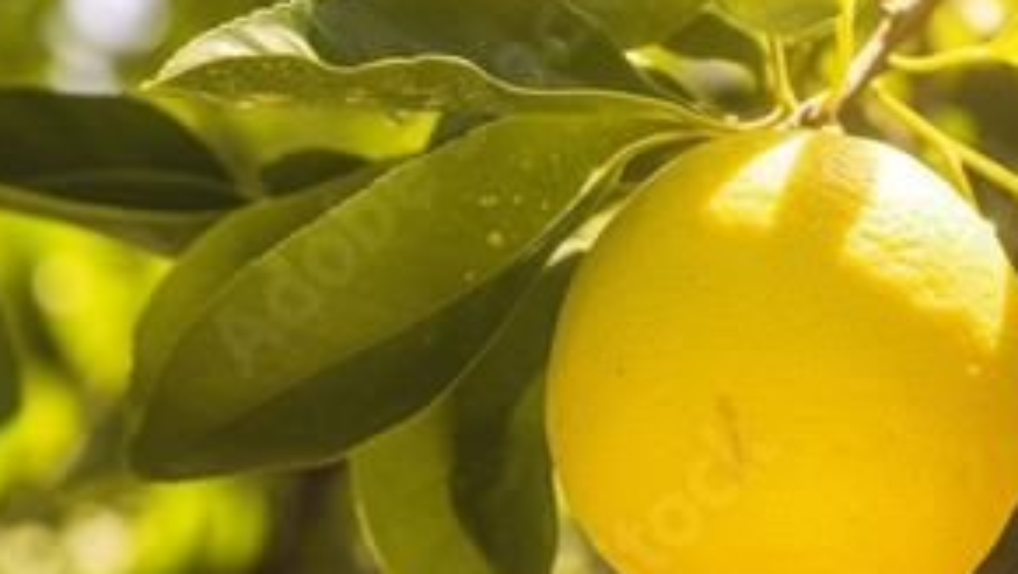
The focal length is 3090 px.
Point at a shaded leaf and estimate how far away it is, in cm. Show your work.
Pixel: (372, 299)
Endpoints: (134, 467), (659, 124)
Apparent size = √((659 - 134)² + (467 - 124)²) = 627 px
Actual size ≈ 9.6 cm
Depth = focal length · actual size / apparent size = 3090 · 9.6 / 627 = 47.3 cm
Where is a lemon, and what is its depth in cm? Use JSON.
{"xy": [792, 390], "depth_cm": 43.0}
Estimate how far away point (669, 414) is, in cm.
43.5
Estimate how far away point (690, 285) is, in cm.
43.9
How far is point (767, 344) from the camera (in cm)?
43.3
